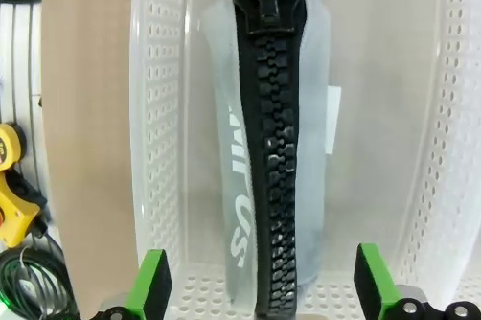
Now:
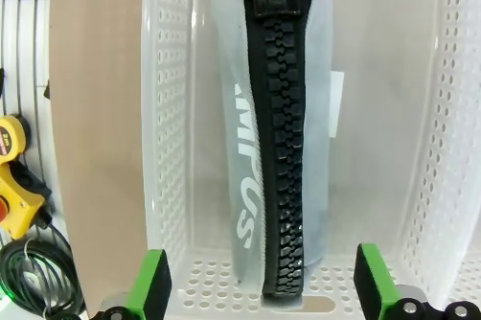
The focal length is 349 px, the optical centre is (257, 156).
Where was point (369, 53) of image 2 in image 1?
[367, 67]
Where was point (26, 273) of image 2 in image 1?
[22, 281]
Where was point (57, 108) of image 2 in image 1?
[50, 119]
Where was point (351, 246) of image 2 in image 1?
[347, 262]
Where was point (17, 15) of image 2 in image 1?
[12, 23]
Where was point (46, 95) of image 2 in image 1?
[40, 104]
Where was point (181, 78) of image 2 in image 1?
[174, 93]
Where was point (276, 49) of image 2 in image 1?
[268, 69]
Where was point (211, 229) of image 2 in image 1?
[205, 245]
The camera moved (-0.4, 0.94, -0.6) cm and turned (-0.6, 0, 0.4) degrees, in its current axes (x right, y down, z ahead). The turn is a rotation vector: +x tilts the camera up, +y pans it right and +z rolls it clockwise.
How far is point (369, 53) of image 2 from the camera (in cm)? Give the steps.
In image 1: (367, 67)
Lens distortion: too large to triangulate
Depth by eye ≈ 24.3 cm
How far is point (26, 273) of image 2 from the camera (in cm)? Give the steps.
In image 1: (22, 281)
Lens distortion: too large to triangulate
Depth by eye ≈ 45.5 cm
